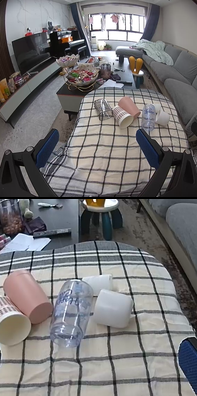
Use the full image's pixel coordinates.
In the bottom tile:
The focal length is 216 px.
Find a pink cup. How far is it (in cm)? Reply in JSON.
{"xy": [28, 296], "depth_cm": 40.6}
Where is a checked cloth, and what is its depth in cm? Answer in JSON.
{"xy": [86, 387], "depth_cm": 32.3}
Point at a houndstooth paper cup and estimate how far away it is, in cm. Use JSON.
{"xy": [9, 320], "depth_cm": 36.0}
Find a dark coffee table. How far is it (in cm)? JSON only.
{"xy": [62, 206], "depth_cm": 108.4}
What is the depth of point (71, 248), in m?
0.613
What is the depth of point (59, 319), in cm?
36.4
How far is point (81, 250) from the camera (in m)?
0.601
